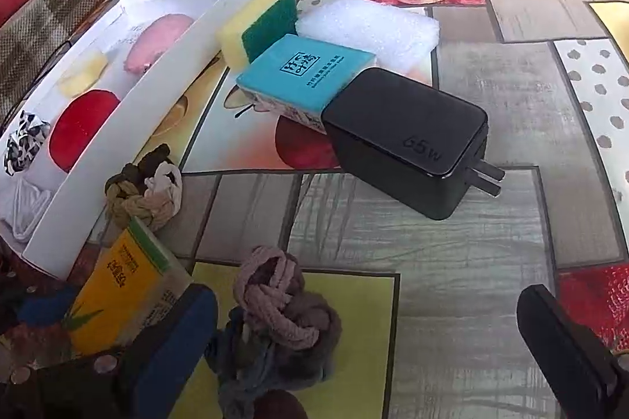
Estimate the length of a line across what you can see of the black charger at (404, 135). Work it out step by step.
Physical size ≈ 8.4 cm
Edges: (334, 97), (500, 187)
Size in the image = √((500 - 334)² + (187 - 97)²) = 189 px
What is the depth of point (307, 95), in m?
0.18
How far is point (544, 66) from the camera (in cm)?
20.5
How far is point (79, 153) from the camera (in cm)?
18.6
